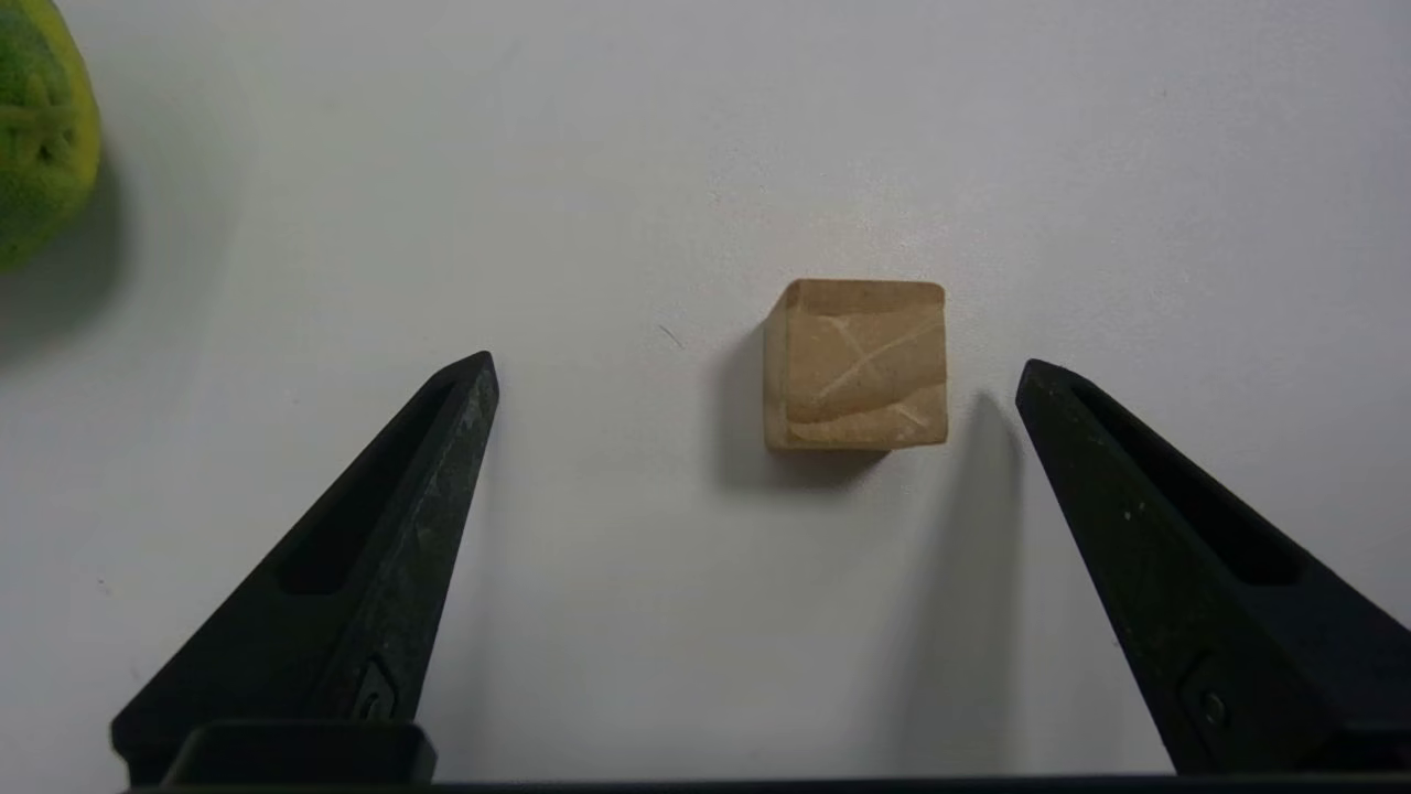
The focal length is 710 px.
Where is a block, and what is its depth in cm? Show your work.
Position in the image: (858, 366)
Edges: (854, 448), (857, 280)
Size in pixels = √((857 − 854)² + (448 − 280)²) = 168 px
Actual size ≈ 2.6 cm
Depth = focal length × actual size ÷ size in pixels = 710 × 2.6 ÷ 168 = 11.0 cm
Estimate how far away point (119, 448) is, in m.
0.128
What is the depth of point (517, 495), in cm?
13.1
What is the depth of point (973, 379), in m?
0.136
